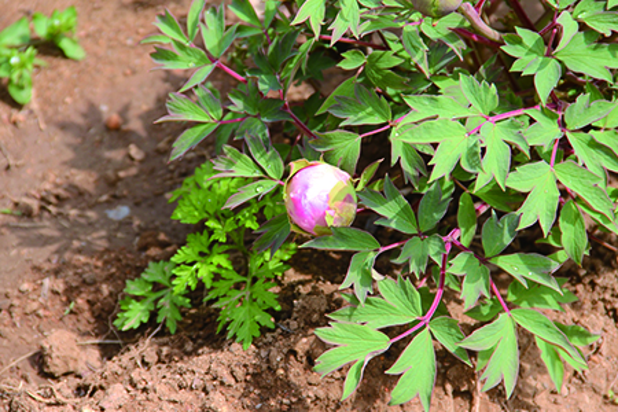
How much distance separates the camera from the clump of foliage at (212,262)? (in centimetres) It's about 62.0 centimetres away.
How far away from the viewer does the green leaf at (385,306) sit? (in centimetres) The camera is 50.1 centimetres from the green leaf at (385,306).
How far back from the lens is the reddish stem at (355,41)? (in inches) It's 21.6 inches away.
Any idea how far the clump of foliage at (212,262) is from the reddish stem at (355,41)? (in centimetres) Estimated: 20.1 centimetres.
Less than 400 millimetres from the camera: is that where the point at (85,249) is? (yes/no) no
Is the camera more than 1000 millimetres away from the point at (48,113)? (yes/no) no
